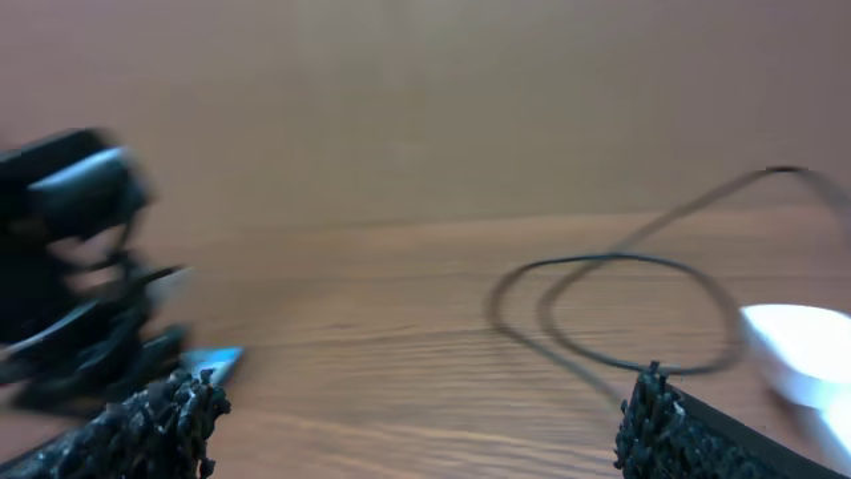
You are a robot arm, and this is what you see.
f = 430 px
Which way to the strip located at column 798, row 349 from the tool tip, left or right?
right
How far does the hand have to reach forward to get level with the strip located at column 798, row 349, in inches?
5.6
